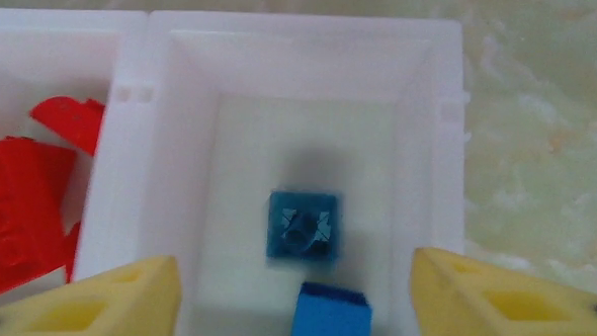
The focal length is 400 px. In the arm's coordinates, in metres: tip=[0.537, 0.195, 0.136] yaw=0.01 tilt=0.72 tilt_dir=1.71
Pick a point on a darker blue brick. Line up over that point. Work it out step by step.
Darker blue brick: pixel (303, 225)
Spot straight below the gripper: (317, 250)
Offset right in the image ≈ -0.006 m
Offset up in the image ≈ 0.012 m
Image right, in the arm's axes = (cos(yaw), sin(yaw)) = (cos(0.01), sin(0.01)) = (1.000, 0.010)
Image up, in the arm's axes = (-sin(yaw), cos(yaw)) = (-0.010, 1.000)
Move = offset right × image right + offset up × image up = -0.006 × (1.000, 0.010) + 0.012 × (-0.010, 1.000) = (-0.006, 0.012) m
Goal = tip + move = (0.537, 0.195) + (-0.006, 0.012) = (0.531, 0.207) m
Distance to move = √((-0.006)² + 0.012²) = 0.013 m
Already lined up (within 0.02 m)? 0.013 < 0.02, so yes
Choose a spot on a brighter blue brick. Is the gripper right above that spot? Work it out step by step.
Brighter blue brick: pixel (331, 320)
Spot straight below the gripper: (317, 250)
Offset right in the image ≈ 0.006 m
Offset up in the image ≈ -0.027 m
Image right, in the arm's axes = (cos(yaw), sin(yaw)) = (cos(0.01), sin(0.01)) = (1.000, 0.010)
Image up, in the arm's axes = (-sin(yaw), cos(yaw)) = (-0.010, 1.000)
Move = offset right × image right + offset up × image up = 0.006 × (1.000, 0.010) + (-0.027) × (-0.010, 1.000) = (0.006, -0.027) m
Goal = tip + move = (0.537, 0.195) + (0.006, -0.027) = (0.543, 0.168) m
Distance to move = √(0.006² + (-0.027)²) = 0.028 m
Lined up (within 0.02 m)? 0.028 ≥ 0.02, so no
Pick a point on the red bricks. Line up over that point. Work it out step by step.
Red bricks: pixel (16, 212)
Spot straight below the gripper: (317, 250)
Offset right in the image ≈ -0.133 m
Offset up in the image ≈ 0.018 m
Image right, in the arm's axes = (cos(yaw), sin(yaw)) = (cos(0.01), sin(0.01)) = (1.000, 0.010)
Image up, in the arm's axes = (-sin(yaw), cos(yaw)) = (-0.010, 1.000)
Move = offset right × image right + offset up × image up = -0.133 × (1.000, 0.010) + 0.018 × (-0.010, 1.000) = (-0.133, 0.017) m
Goal = tip + move = (0.537, 0.195) + (-0.133, 0.017) = (0.404, 0.212) m
Distance to move = √((-0.133)² + 0.017²) = 0.134 m
Already lined up (within 0.02 m)? 0.134 ≥ 0.02, so no
